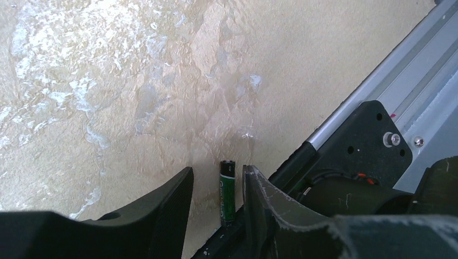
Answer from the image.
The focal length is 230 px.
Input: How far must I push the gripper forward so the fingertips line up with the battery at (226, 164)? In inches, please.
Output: 0.2 inches
